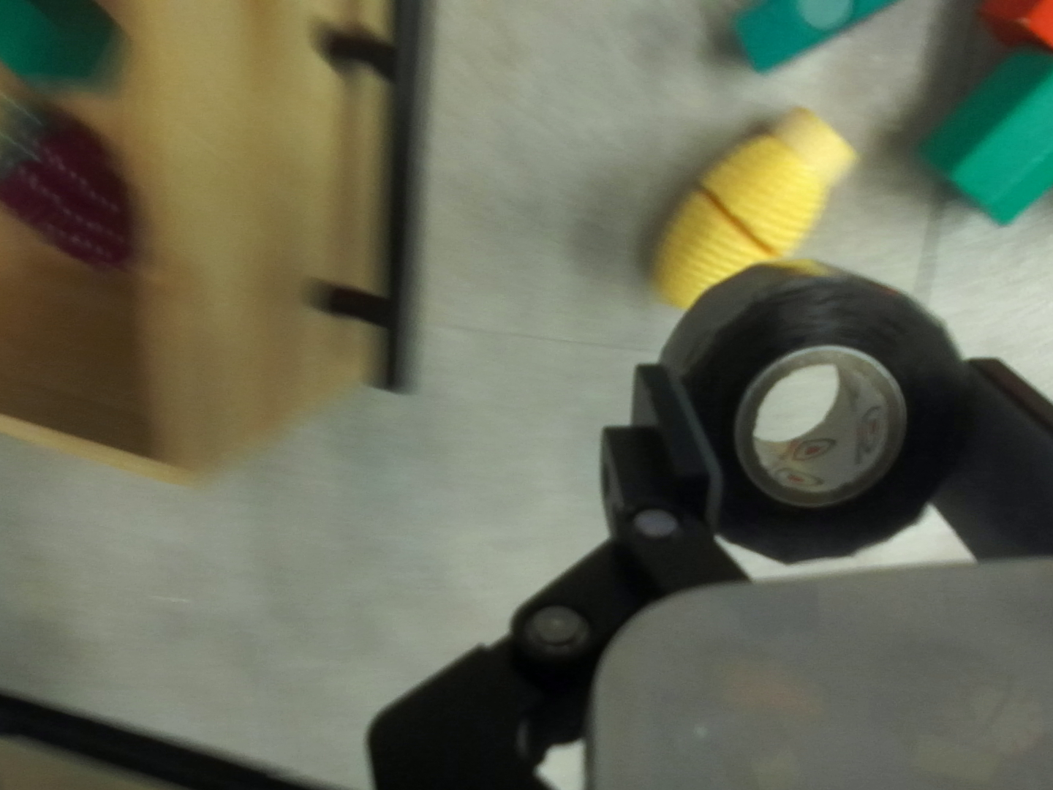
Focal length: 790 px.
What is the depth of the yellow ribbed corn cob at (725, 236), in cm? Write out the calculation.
Physical size ≈ 7.6 cm
Opposite edges: (665, 297), (833, 129)
Size in the image = √((833 - 665)² + (297 - 129)²) = 238 px
Depth = focal length · physical size / size in the image = 790 · 7.6 / 238 = 25.2 cm
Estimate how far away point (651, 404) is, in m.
0.136
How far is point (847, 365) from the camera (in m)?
0.150
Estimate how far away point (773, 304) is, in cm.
14.7
